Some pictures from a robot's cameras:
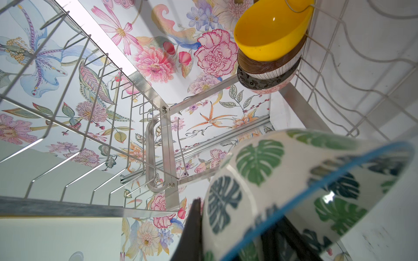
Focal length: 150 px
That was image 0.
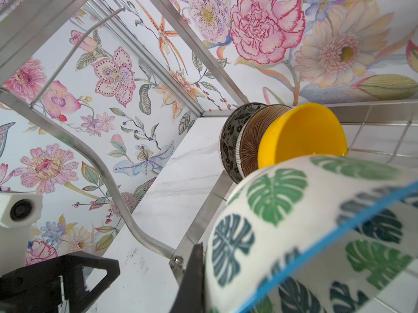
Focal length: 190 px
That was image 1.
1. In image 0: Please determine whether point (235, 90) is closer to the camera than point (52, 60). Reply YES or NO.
NO
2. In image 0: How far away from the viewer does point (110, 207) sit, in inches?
approx. 6.0 in
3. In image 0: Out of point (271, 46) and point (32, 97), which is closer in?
point (271, 46)
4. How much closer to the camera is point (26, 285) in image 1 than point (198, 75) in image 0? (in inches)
12.3 in
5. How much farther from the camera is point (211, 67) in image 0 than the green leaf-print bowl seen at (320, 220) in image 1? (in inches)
16.9 in
